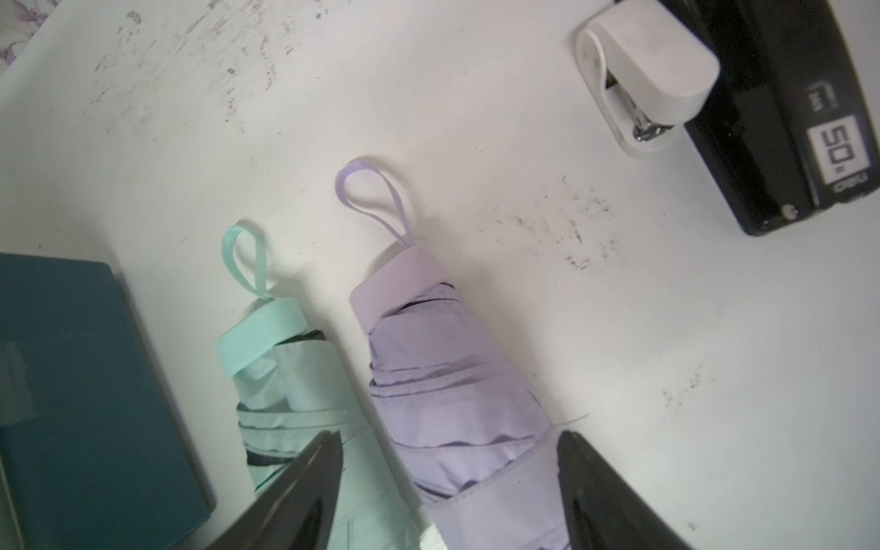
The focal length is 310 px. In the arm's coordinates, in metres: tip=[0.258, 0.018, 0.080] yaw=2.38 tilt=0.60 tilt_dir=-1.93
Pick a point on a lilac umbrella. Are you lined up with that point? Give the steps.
Lilac umbrella: pixel (472, 432)
Where the gripper would land if lowered straight down: (468, 406)
Gap right in the image ≈ 0.001 m
Gap up in the image ≈ -0.010 m
Image right, in the arm's axes = (cos(yaw), sin(yaw)) = (cos(2.38), sin(2.38)) = (-0.724, 0.690)
Image up, in the arm's axes = (-sin(yaw), cos(yaw)) = (-0.690, -0.724)
Move = gap right · image right + gap up · image up = 0.001 · (-0.724, 0.690) + (-0.010) · (-0.690, -0.724) = (0.006, 0.008) m
New position = tip + move = (0.258, 0.018) + (0.006, 0.008) = (0.264, 0.026) m
Distance to move = √(0.006² + 0.008²) = 0.010 m
Lined up (within 0.02 m)? 0.010 < 0.02, so yes
